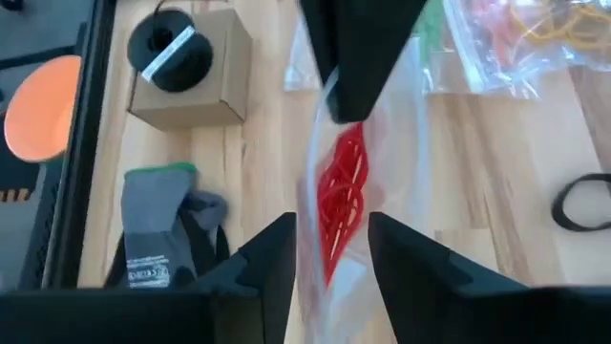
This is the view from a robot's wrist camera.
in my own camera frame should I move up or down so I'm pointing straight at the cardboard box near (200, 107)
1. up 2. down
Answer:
1.
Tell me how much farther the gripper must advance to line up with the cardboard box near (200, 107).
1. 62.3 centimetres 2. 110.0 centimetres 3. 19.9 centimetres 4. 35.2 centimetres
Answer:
3.
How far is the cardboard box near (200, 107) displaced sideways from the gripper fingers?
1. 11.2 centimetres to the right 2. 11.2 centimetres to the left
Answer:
2.
